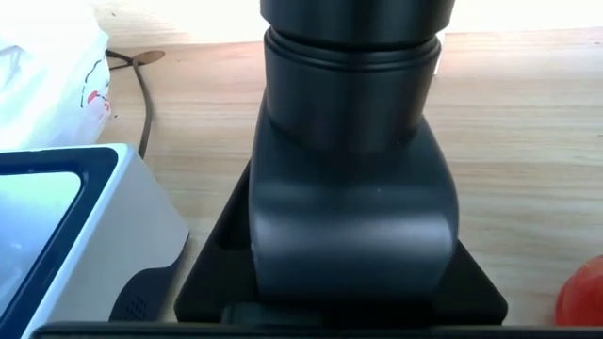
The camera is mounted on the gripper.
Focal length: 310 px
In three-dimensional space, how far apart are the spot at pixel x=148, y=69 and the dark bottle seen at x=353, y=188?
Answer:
approx. 39.2 centimeters
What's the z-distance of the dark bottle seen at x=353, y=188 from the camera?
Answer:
approx. 5.7 centimeters
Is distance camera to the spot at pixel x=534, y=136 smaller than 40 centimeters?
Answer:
yes
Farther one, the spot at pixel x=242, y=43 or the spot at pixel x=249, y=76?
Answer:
the spot at pixel x=242, y=43
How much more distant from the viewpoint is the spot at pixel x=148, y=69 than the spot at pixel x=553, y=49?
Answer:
approx. 10.0 centimeters
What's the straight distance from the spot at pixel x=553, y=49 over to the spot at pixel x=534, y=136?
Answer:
approx. 13.3 centimeters
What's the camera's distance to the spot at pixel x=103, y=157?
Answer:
approx. 12.8 centimeters
